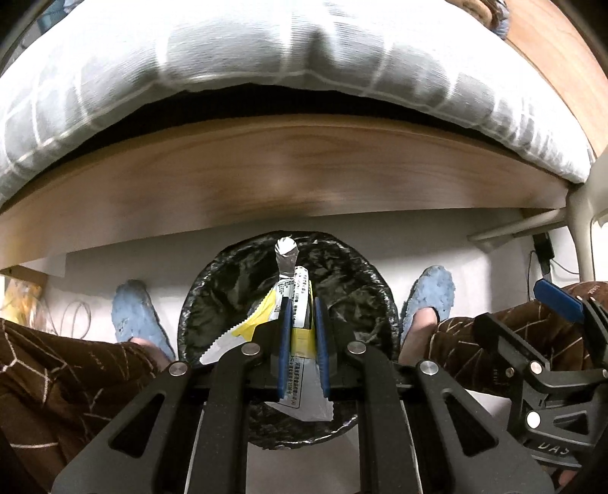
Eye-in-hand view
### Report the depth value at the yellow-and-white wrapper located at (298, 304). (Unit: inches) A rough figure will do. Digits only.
5

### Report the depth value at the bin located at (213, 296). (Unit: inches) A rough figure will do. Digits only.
11

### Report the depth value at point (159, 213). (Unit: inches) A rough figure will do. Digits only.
8

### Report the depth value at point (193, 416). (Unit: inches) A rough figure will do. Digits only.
2

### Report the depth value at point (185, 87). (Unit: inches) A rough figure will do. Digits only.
3

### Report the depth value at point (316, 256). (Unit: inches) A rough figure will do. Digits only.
12

